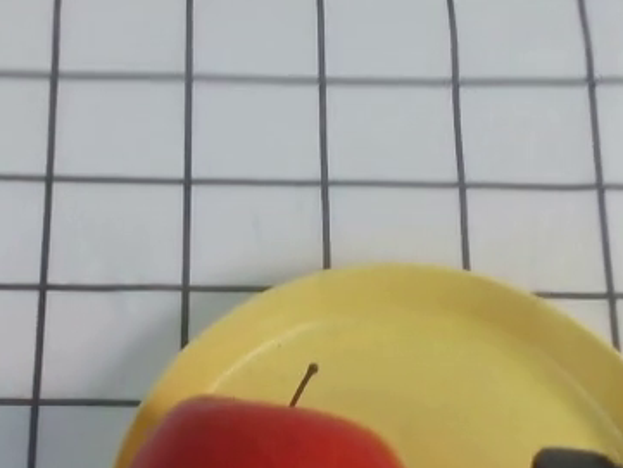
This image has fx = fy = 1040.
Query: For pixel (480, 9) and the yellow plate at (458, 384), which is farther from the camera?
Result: Pixel (480, 9)
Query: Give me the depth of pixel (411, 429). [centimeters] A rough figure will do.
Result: Approximately 33 centimeters
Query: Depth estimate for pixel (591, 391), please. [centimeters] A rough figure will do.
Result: Approximately 34 centimeters
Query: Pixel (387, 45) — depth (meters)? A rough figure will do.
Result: Approximately 0.39 meters
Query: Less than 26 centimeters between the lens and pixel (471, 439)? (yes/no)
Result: No
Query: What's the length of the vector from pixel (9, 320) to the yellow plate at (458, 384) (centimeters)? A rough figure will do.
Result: Approximately 15 centimeters
